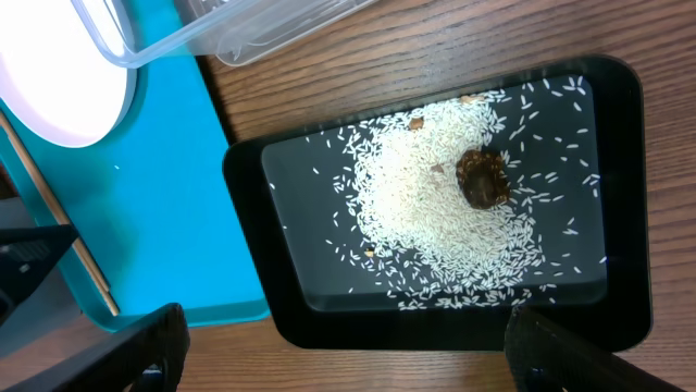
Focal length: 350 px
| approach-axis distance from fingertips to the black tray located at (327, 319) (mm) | 182 |
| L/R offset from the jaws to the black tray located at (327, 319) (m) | 0.017 left |
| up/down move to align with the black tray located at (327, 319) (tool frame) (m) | 0.174 down |
